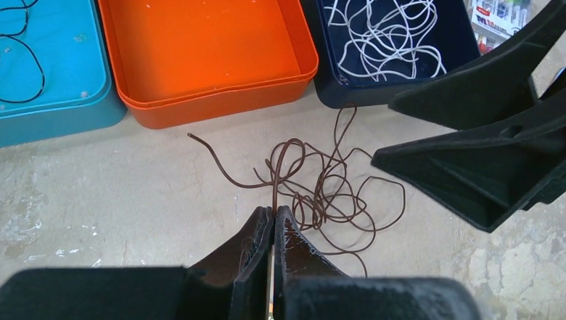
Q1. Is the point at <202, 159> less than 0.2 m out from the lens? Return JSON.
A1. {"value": false}

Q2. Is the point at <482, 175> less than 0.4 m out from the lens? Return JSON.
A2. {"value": true}

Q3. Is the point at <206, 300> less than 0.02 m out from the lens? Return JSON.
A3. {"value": false}

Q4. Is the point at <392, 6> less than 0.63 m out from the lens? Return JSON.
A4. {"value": true}

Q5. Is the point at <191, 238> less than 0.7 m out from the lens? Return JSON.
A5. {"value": true}

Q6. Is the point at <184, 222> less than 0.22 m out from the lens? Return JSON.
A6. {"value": false}

